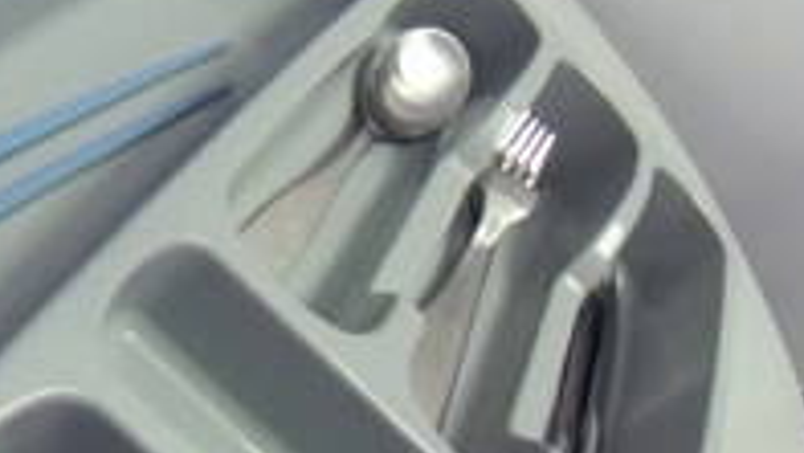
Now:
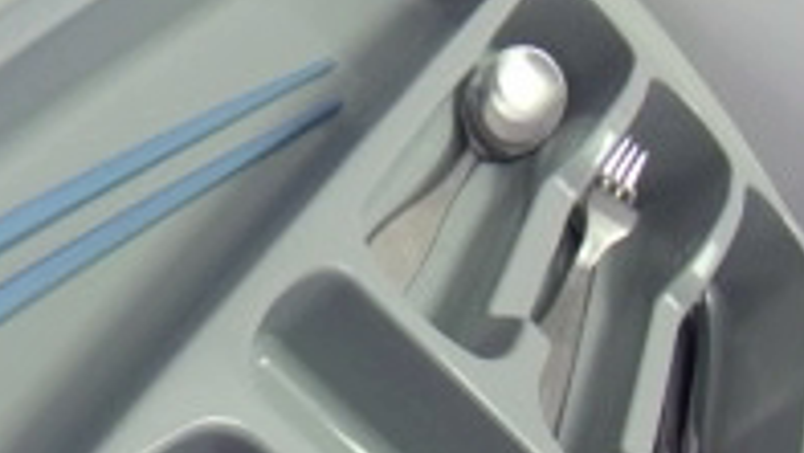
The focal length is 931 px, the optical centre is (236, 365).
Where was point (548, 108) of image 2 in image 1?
[451, 89]
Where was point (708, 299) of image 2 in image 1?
[616, 282]
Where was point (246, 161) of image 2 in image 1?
[129, 140]
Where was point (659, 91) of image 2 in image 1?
[565, 73]
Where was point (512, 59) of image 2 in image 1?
[413, 40]
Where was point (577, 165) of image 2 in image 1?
[474, 145]
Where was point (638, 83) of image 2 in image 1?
[542, 65]
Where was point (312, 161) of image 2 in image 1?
[197, 140]
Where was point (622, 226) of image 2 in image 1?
[522, 206]
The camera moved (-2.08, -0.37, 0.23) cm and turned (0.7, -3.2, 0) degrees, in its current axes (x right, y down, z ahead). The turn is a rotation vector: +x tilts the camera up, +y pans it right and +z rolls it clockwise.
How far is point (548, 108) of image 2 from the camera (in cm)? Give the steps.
Match in image 1: (451, 89)
Lens distortion: too large to triangulate
Estimated depth: about 36.4 cm
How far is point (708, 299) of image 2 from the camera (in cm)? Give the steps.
Match in image 1: (616, 282)
Lens distortion: too large to triangulate
Estimated depth: about 40.4 cm
